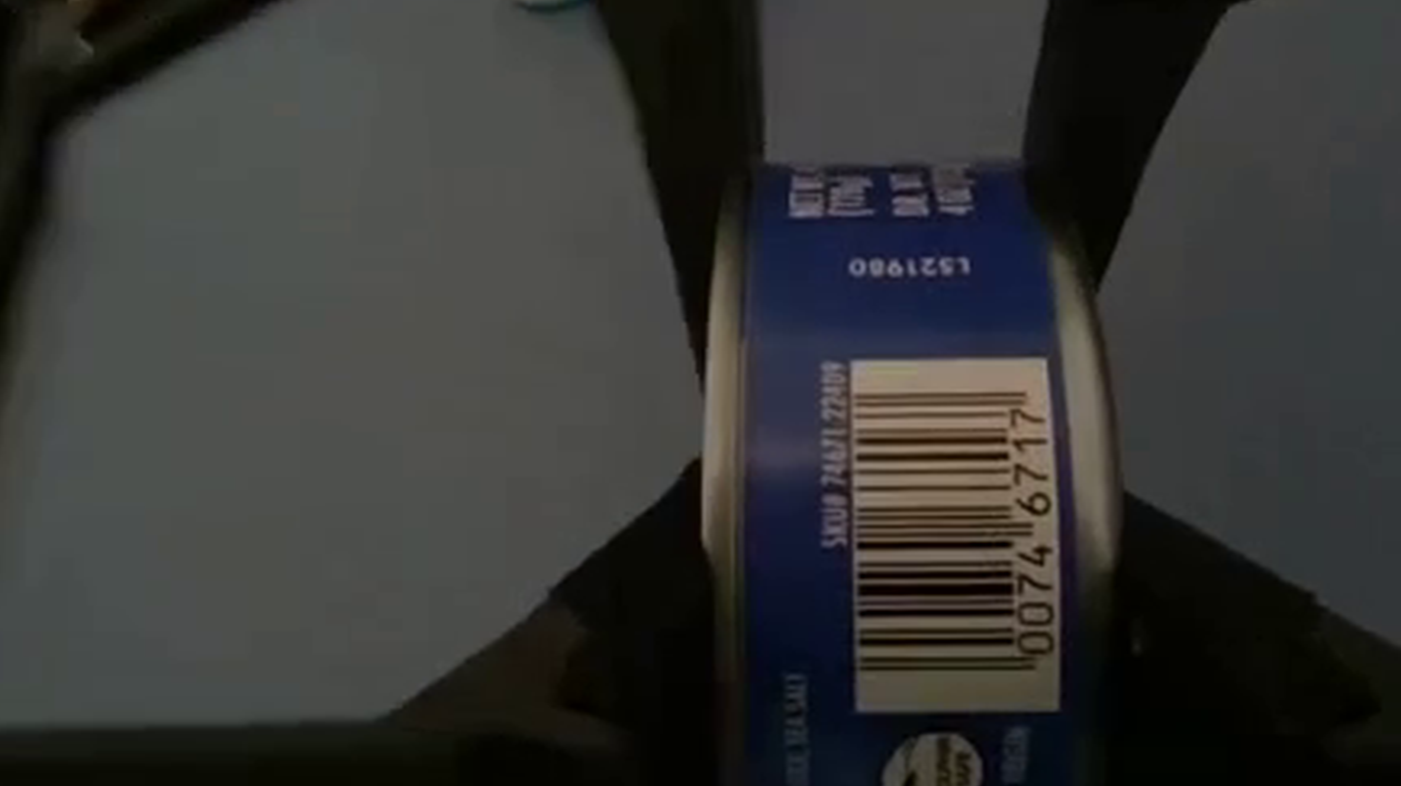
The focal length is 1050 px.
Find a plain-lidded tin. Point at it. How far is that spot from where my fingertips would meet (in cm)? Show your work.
Where the fingertips would meet: at (918, 526), depth ≈ 11.0 cm
Plain-lidded tin: at (913, 507), depth ≈ 8.5 cm
Forward = object depth − fingertip depth = 8.5 − 11.0 = -2.5 cm
Right of the fingertips ≈ -0.3 cm
Down from the fingertips ≈ -0.6 cm
Total distance = √(forward² + right² + down²) = √((-2.5)² + (-0.3)² + (-0.6)²) = 2.6 cm
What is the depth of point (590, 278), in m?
0.336
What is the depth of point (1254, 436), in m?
0.234
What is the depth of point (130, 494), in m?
0.372
